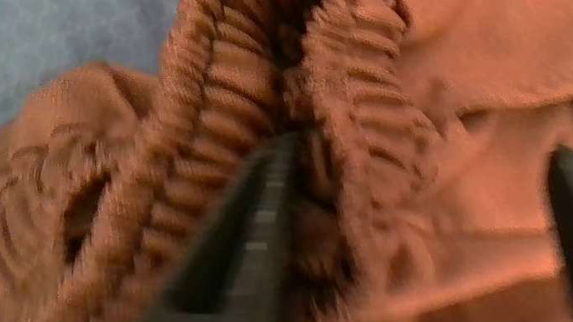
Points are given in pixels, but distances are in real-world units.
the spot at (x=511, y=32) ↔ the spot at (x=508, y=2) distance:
1.1 cm
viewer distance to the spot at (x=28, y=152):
15.2 cm
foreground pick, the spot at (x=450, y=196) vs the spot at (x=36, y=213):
the spot at (x=36, y=213)
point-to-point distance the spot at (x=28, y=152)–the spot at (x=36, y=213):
1.8 cm
